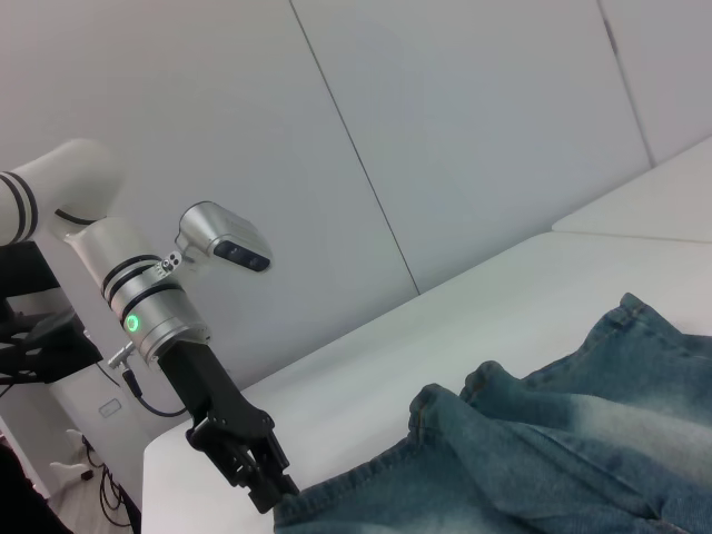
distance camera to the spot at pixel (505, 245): 949 mm.
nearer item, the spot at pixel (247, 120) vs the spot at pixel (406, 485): The spot at pixel (406, 485).
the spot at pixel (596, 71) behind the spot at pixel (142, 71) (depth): 137 mm.
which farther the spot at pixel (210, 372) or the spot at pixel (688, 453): The spot at pixel (210, 372).
